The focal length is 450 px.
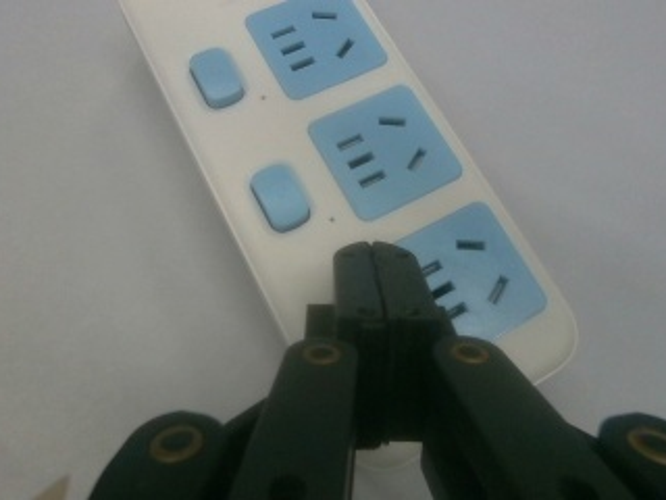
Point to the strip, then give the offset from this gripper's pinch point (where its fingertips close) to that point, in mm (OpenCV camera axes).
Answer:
[248,134], offset (-32, -39, 13)

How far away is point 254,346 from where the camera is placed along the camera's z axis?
13.8 centimetres

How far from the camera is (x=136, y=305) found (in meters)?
0.14

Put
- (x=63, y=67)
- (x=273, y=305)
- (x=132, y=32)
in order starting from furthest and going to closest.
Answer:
(x=63, y=67), (x=132, y=32), (x=273, y=305)

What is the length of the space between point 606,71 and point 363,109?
0.371ft

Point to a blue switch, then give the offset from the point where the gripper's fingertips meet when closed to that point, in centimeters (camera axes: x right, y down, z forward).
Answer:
(277, 196), offset (-2.3, -2.0, 0.7)

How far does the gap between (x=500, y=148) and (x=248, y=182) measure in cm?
9.5

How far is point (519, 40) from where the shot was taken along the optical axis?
177 mm

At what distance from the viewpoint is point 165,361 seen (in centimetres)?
13.5

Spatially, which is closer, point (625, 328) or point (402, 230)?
point (402, 230)

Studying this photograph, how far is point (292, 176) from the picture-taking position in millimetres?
121

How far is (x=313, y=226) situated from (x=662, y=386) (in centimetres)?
12.4

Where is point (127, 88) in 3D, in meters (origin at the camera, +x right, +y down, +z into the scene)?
(-0.073, -0.057, 0.159)

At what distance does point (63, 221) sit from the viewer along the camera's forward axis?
0.14 metres

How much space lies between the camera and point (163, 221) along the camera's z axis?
0.15m

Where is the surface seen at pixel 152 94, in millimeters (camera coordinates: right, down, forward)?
(-64, -55, 159)

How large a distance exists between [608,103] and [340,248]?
13.0 cm

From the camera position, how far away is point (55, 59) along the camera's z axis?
16.0 centimetres

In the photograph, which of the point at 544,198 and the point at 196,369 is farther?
the point at 544,198
